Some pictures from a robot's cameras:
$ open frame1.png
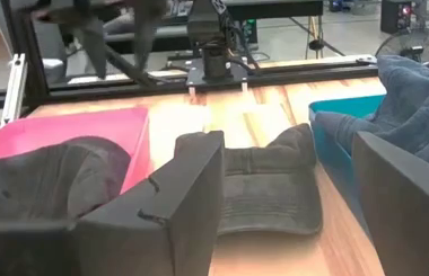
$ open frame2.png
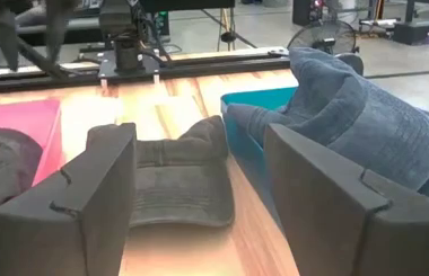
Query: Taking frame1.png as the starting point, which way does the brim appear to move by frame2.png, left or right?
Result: left
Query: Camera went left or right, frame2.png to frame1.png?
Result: left
